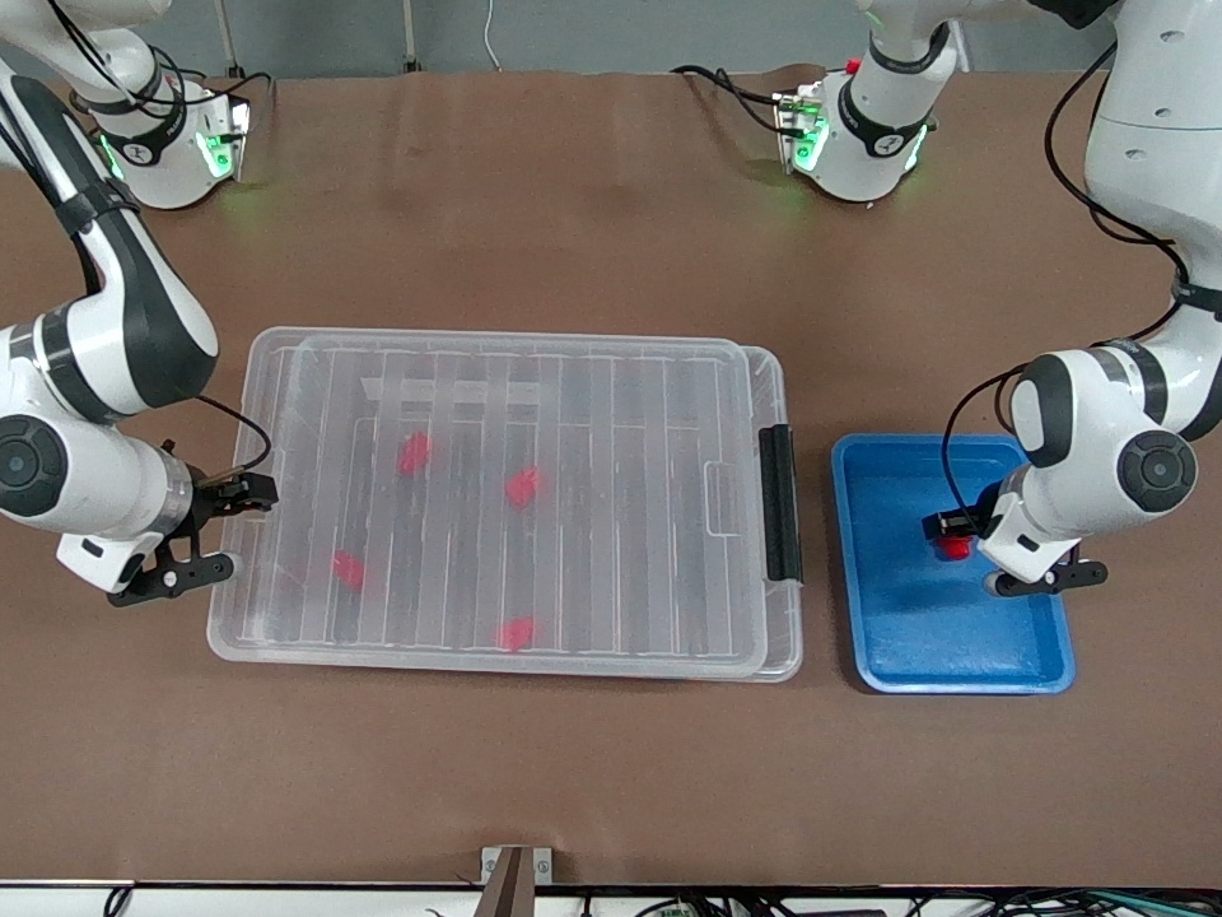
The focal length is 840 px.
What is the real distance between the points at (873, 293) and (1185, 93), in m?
0.62
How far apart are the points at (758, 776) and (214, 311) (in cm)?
97.5
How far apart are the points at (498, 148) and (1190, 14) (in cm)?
90.2
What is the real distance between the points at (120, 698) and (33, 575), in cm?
20.9
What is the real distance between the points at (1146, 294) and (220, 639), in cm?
134.9
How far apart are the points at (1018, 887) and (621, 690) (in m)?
0.49
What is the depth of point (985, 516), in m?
0.93
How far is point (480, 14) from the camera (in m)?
2.54
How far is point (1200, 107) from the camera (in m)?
0.61
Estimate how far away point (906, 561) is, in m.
1.08
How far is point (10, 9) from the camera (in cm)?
95.5
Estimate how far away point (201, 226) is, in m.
1.29
